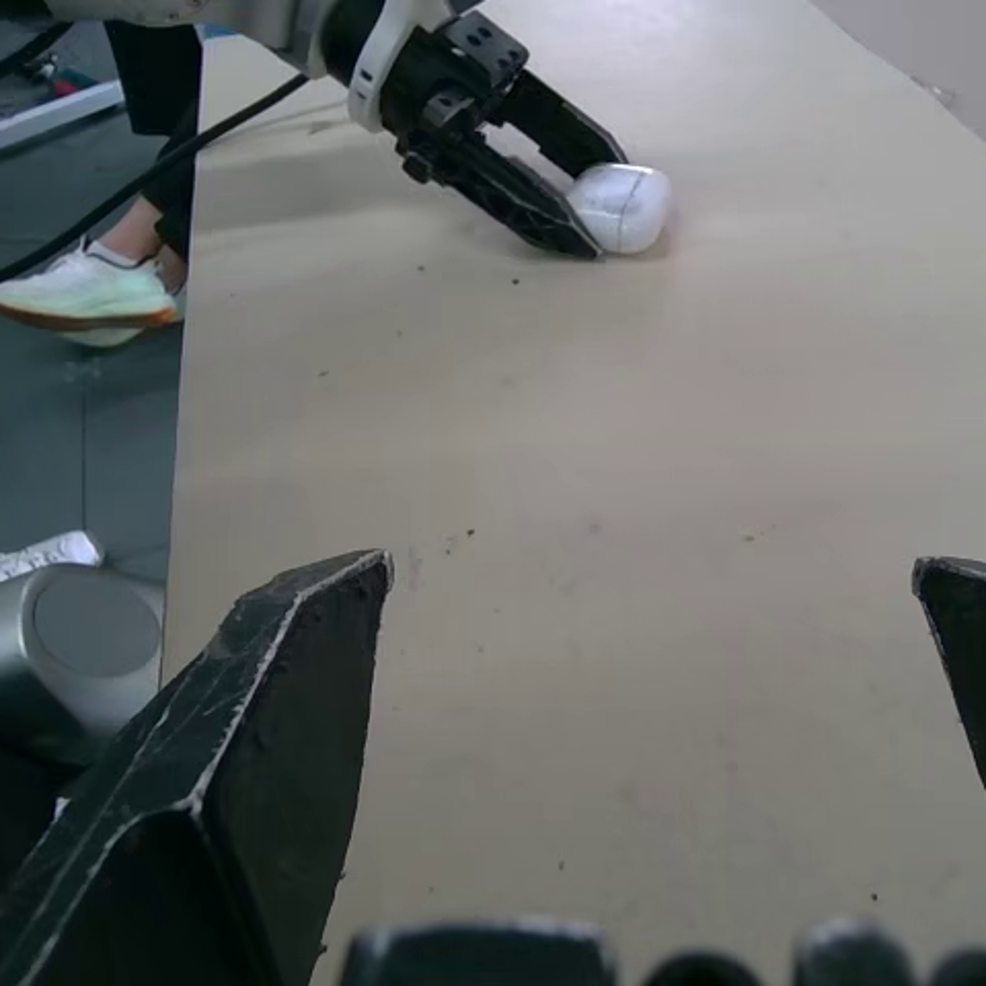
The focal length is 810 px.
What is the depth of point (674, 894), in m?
0.175
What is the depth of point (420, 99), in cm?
31.1
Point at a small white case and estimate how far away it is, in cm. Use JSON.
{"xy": [623, 208], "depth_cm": 32.6}
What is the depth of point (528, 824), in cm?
18.5
